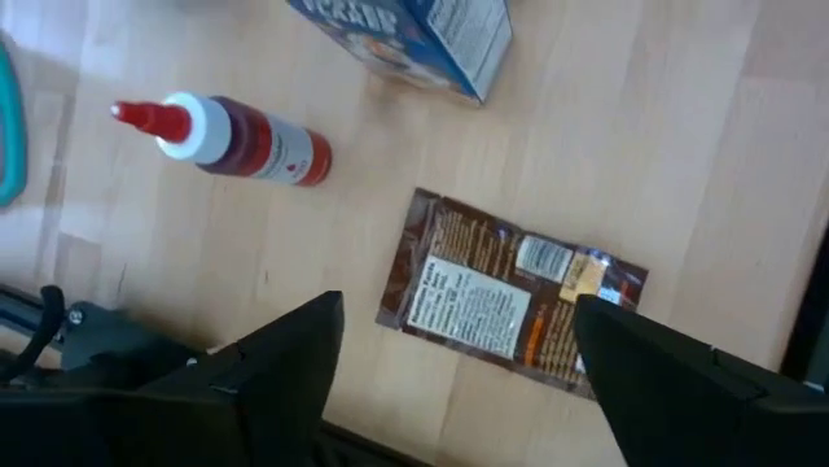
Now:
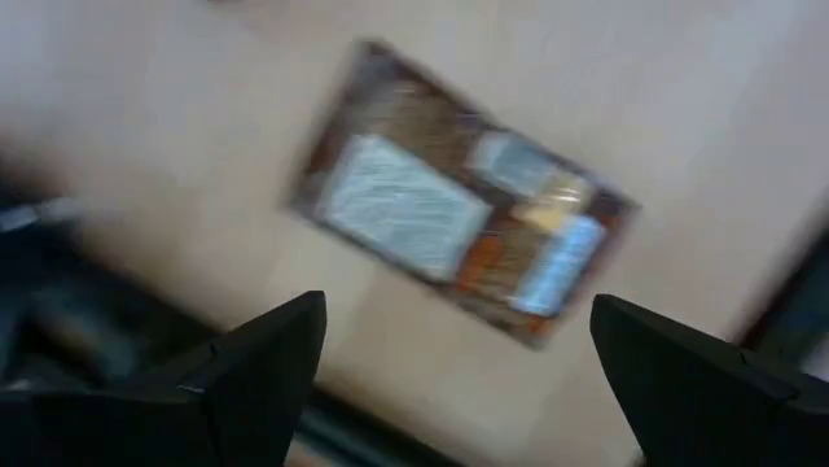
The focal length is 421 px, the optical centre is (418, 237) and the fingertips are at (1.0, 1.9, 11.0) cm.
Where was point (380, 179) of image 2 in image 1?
[445, 288]
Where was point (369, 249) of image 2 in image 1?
[448, 344]
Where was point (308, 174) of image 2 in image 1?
[393, 294]
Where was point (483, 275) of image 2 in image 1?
[538, 348]
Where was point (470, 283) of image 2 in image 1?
[530, 357]
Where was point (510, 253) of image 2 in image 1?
[554, 327]
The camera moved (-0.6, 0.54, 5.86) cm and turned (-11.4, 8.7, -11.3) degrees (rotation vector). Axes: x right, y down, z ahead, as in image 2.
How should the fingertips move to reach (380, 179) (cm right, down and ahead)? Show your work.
In image 1: (445, 288)
Lens distortion: small
With the camera's turn undone = (445, 288) rotated by (11.4, -8.7, 11.3) degrees = (379, 202)
Shift in y = 202 - 179 = 23 px
Pixels from centre = 202 - 237 = -35 px
Depth = (focal length * move down - pixels from centre * move ahead) / shift = (421 * 0.54 - (-35) * 5.86) / 23 = (227.34 - (-205.1)) / 23 = 432.44 / 23 = 18.8 cm
Right of the camera = (x - centre x) * depth / focal length = (380 - 418) * 18.8 / 421 = -1.7 cm
Down from the camera = (y - centre y) * depth / focal length = (179 - 237) * 18.8 / 421 = -2.6 cm
From the fingertips = (right, down, depth) - fingertips = (-1.7, -2.6, 18.8) - (1.0, 1.9, 11.0) = (-2.7, -4.5, 7.8) cm
Between the fingers? no
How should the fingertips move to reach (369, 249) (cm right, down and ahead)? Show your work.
In image 1: (448, 344)
Lens distortion: small
With the camera's turn undone = (448, 344) rotated by (11.4, -8.7, 11.3) degrees = (371, 256)
Shift in y = 256 - 249 = 7 px, too small to triangulate
Depth: about 18.6 cm
Right of the camera = (x - centre x) * depth / focal length = (369 - 418) * 18.6 / 421 = -2.2 cm
Down from the camera = (y - centre y) * depth / focal length = (249 - 237) * 18.6 / 421 = 0.5 cm
From the fingertips = (right, down, depth) - fingertips = (-2.2, 0.5, 18.6) - (1.0, 1.9, 11.0) = (-3.2, -1.4, 7.6) cm
Between the fingers? no
